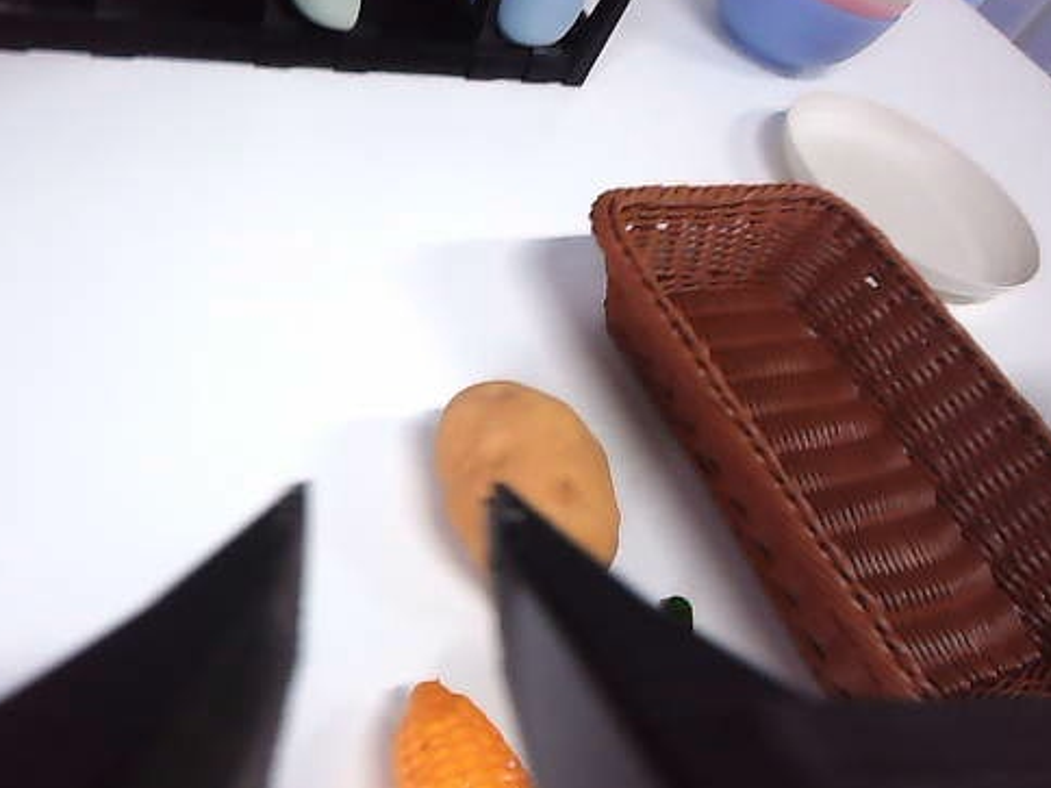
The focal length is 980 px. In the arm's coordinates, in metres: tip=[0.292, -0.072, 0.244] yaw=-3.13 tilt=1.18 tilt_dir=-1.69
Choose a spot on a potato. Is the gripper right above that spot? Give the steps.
Potato: at (509, 435)
Where the gripper would land: below the image
Offset right in the image: about 0.093 m
Offset up in the image: about 0.156 m
Image right, in the arm's axes = (cos(yaw), sin(yaw)) = (cos(-3.13), sin(-3.13)) = (-1.000, -0.012)
Image up, in the arm's axes = (-sin(yaw), cos(yaw)) = (0.012, -1.000)
Move = offset right * image right + offset up * image up = 0.093 * (-1.000, -0.012) + 0.156 * (0.012, -1.000) = (-0.091, -0.157) m
Goal = tip + move = (0.292, -0.072) + (-0.091, -0.157) = (0.201, -0.229) m
Distance to move = sqrt((-0.091)^2 + (-0.157)^2) = 0.181 m
Lined up (within 0.02 m)? 0.181 >= 0.02, so no
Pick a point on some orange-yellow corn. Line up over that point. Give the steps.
Orange-yellow corn: at (461, 782)
Where the gripper would land: below the image
Offset right in the image: about 0.073 m
Offset up in the image: about 0.035 m
Image right, in the arm's axes = (cos(yaw), sin(yaw)) = (cos(-3.13), sin(-3.13)) = (-1.000, -0.012)
Image up, in the arm's axes = (-sin(yaw), cos(yaw)) = (0.012, -1.000)
Move = offset right * image right + offset up * image up = 0.073 * (-1.000, -0.012) + 0.035 * (0.012, -1.000) = (-0.073, -0.036) m
Goal = tip + move = (0.292, -0.072) + (-0.073, -0.036) = (0.219, -0.108) m
Distance to move = sqrt((-0.073)^2 + (-0.036)^2) = 0.081 m
Lined up already (within 0.02 m)? 0.081 >= 0.02, so no
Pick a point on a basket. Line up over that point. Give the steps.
Basket: at (895, 491)
Where the gripper would land: below the image
Offset right in the image: about 0.314 m
Offset up in the image: about 0.209 m
Image right, in the arm's axes = (cos(yaw), sin(yaw)) = (cos(-3.13), sin(-3.13)) = (-1.000, -0.012)
Image up, in the arm's axes = (-sin(yaw), cos(yaw)) = (0.012, -1.000)
Move = offset right * image right + offset up * image up = 0.314 * (-1.000, -0.012) + 0.209 * (0.012, -1.000) = (-0.311, -0.213) m
Goal = tip + move = (0.292, -0.072) + (-0.311, -0.213) = (-0.019, -0.285) m
Distance to move = sqrt((-0.311)^2 + (-0.213)^2) = 0.377 m
Lined up already (within 0.02 m)? 0.377 >= 0.02, so no
